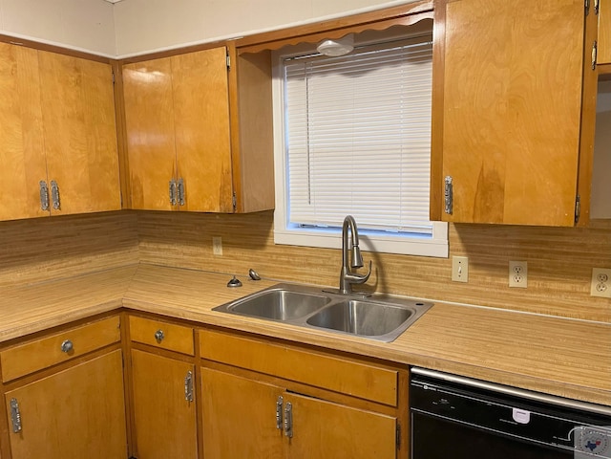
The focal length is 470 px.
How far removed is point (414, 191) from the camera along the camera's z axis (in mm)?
2135

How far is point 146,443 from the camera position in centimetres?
225

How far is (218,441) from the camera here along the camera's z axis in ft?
6.57

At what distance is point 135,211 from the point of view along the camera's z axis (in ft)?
9.87

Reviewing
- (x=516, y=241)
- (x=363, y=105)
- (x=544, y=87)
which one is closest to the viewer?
(x=544, y=87)

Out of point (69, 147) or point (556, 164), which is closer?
point (556, 164)

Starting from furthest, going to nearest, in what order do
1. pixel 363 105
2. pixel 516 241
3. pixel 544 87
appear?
1. pixel 363 105
2. pixel 516 241
3. pixel 544 87

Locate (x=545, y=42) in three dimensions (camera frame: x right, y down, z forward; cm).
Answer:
(76, -59, 147)

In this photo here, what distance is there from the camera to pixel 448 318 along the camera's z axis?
1.82 meters

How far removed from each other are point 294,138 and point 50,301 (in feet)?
4.62

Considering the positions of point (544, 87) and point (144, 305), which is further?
point (144, 305)

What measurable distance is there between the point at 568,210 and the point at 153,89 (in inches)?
77.4

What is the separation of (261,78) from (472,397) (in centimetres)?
172

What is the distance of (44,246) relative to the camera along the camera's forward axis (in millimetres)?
2535

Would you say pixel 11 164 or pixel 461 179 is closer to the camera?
pixel 461 179

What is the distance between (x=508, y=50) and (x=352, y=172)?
92 centimetres

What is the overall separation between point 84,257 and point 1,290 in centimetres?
47

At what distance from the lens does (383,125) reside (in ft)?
7.12

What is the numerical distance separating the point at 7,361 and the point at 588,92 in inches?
88.8

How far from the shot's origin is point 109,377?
2189mm

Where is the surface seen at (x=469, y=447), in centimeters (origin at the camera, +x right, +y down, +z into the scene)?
(49, 66, 141)

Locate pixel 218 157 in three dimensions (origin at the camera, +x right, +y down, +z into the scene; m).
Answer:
(-0.42, -0.35, 2.24)

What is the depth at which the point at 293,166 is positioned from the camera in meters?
2.45
